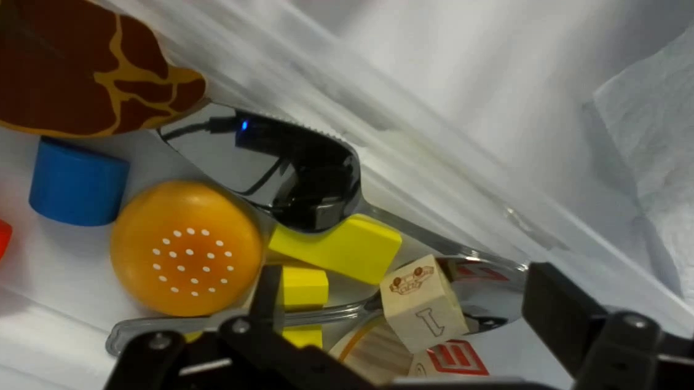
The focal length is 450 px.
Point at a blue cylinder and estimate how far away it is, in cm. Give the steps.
Position in the image: (77, 185)
Opposite edges: (65, 223), (87, 149)
Size in the image = √((87 − 65)² + (223 − 149)²) = 77 px
Actual size ≈ 3.4 cm
Depth = focal length × actual size ÷ size in the image = 450 × 3.4 ÷ 77 = 19.9 cm
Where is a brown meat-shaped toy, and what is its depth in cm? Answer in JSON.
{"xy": [63, 68], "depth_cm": 17.4}
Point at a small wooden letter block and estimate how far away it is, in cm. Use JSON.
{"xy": [421, 310], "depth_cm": 21.6}
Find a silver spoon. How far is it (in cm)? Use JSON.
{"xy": [492, 297], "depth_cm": 25.1}
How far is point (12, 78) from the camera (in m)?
0.174
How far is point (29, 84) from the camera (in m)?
0.175
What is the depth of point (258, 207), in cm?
20.9
